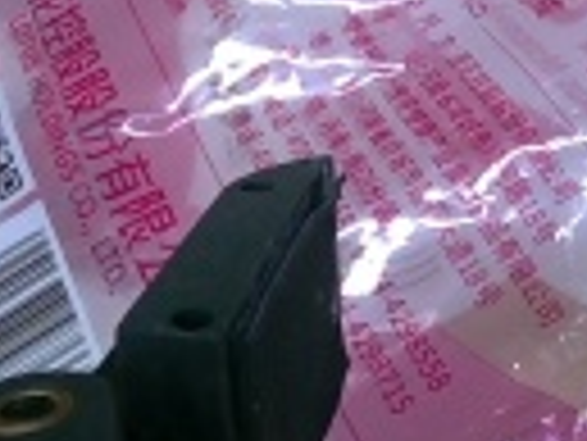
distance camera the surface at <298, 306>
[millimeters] 88
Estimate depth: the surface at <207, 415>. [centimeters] 8
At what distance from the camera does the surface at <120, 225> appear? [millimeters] 144
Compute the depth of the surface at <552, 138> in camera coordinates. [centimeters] 13
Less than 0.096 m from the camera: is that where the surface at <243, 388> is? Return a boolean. true
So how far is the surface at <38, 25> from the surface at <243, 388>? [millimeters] 110
